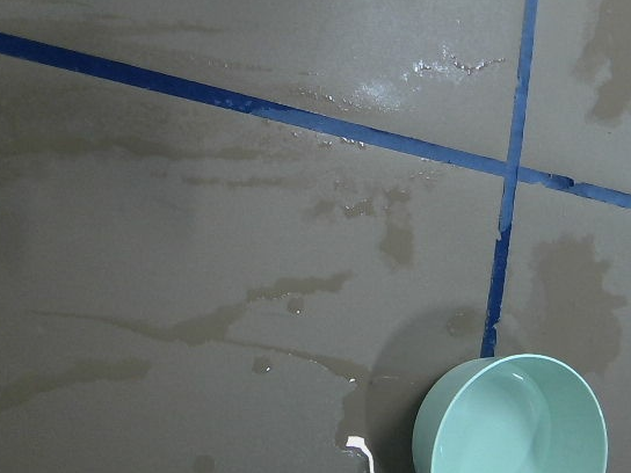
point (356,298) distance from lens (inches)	12
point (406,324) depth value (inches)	13
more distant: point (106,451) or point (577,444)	point (577,444)
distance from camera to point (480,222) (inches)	13
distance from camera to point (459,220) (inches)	13
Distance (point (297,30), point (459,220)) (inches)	6
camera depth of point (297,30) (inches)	12
